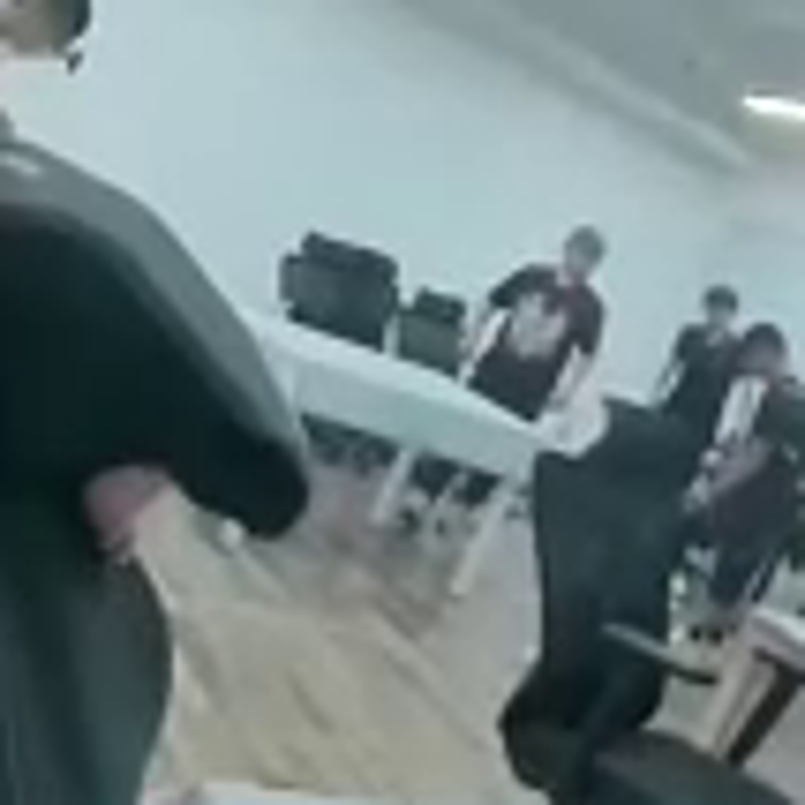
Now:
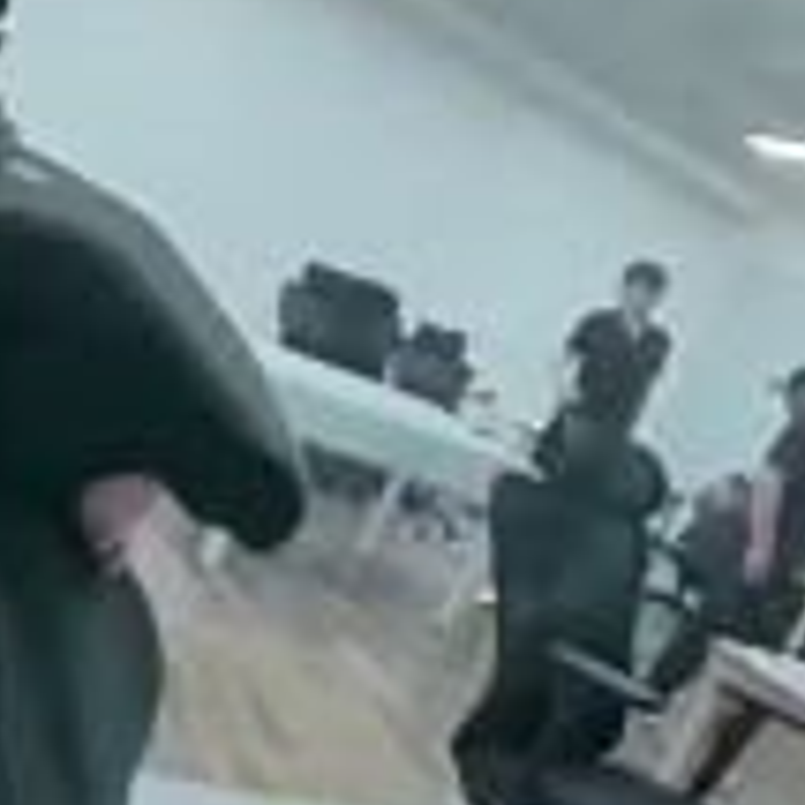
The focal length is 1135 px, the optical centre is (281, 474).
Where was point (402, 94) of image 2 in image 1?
[398, 63]
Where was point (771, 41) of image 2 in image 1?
[765, 2]
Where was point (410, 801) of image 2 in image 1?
[457, 782]
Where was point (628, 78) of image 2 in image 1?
[621, 43]
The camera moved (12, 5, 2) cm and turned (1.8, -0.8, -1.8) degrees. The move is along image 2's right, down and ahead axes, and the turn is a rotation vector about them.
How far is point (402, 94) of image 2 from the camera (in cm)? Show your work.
Match in image 1: (398, 63)
Lens distortion: too large to triangulate
Estimated depth ≈ 563.8 cm
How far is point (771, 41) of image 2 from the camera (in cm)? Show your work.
Match in image 1: (765, 2)
Lens distortion: too large to triangulate
Estimated depth ≈ 589.1 cm
